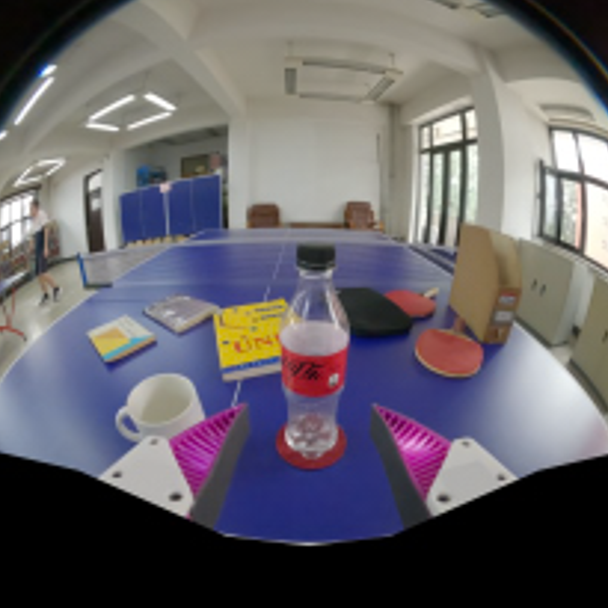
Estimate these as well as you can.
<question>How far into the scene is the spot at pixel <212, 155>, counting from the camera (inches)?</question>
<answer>Estimated at 212.3 in.</answer>
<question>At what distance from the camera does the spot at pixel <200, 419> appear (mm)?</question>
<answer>Roughly 254 mm from the viewpoint.</answer>
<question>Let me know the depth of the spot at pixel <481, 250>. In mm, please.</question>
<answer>About 522 mm from the camera.</answer>
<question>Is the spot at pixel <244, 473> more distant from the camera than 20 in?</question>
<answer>no</answer>
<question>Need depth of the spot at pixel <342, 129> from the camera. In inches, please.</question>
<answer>Its depth is about 196.0 in.</answer>
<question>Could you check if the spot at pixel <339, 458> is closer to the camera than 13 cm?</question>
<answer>no</answer>
